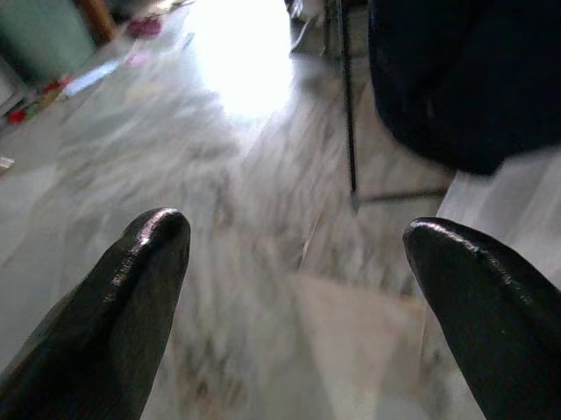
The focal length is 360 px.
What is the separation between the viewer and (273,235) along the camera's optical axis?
3.263 feet

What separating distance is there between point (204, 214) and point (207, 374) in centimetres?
45.7

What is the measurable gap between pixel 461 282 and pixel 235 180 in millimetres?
1098

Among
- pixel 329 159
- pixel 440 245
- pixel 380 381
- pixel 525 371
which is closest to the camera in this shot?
pixel 525 371

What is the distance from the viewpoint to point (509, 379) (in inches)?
2.58

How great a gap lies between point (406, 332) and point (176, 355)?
0.524 m

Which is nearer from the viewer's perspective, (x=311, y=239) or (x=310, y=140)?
(x=311, y=239)

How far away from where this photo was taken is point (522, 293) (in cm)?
6.3

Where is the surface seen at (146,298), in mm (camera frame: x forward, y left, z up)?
(70, 27, -18)

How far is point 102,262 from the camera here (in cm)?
7.1

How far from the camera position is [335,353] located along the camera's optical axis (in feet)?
2.587

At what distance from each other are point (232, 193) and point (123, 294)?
42.01 inches

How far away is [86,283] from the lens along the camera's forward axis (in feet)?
0.210

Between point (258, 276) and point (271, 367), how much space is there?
8.95 inches

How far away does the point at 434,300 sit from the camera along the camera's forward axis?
9.2cm

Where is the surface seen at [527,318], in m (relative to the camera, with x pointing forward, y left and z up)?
(0.061, -0.041, -0.019)

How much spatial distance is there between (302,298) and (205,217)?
15.52 inches

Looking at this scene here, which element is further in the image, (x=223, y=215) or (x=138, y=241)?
(x=223, y=215)

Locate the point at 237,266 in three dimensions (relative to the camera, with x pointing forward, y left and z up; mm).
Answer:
(946, 129, -152)

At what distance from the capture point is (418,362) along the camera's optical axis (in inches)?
29.79

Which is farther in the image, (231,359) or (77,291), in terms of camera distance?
(231,359)

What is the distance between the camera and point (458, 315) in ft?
0.265

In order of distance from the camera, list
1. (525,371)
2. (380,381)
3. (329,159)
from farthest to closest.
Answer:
(329,159)
(380,381)
(525,371)
